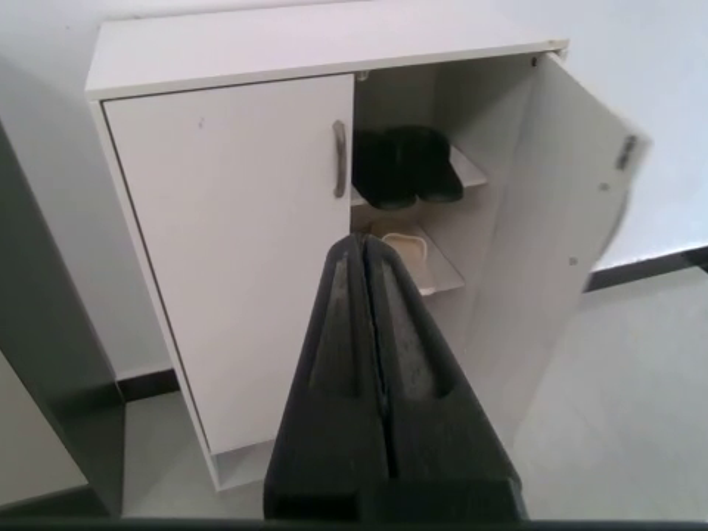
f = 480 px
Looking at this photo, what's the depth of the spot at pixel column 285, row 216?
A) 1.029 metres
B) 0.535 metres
B
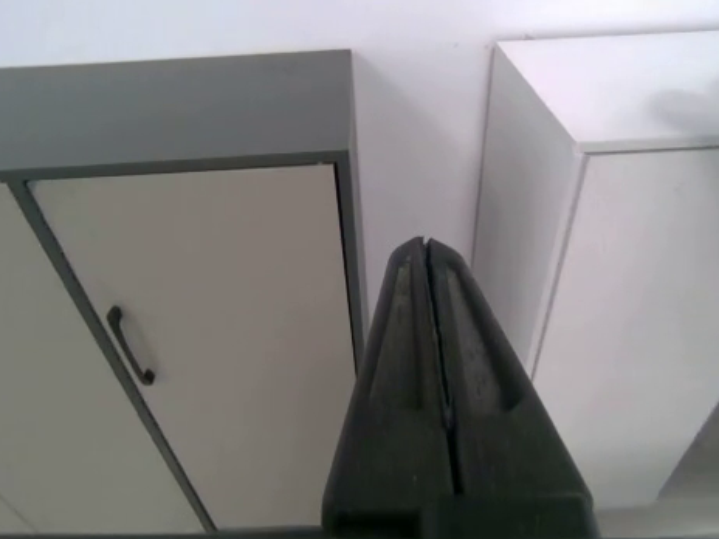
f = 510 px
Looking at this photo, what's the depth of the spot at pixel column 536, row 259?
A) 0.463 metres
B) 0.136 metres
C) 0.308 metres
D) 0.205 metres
A
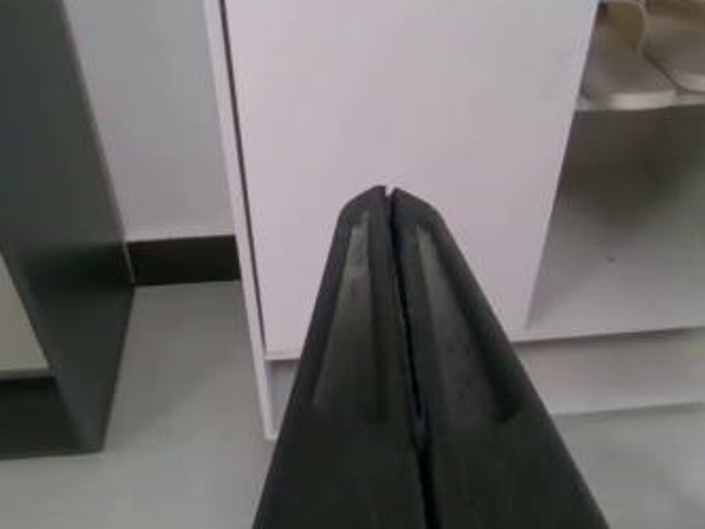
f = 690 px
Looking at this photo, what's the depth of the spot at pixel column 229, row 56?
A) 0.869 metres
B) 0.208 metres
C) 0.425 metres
C
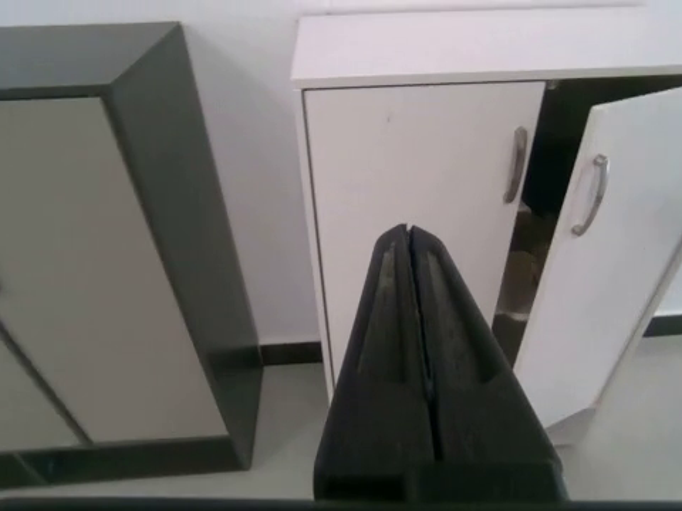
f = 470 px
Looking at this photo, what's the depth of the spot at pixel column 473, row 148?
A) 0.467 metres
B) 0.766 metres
A
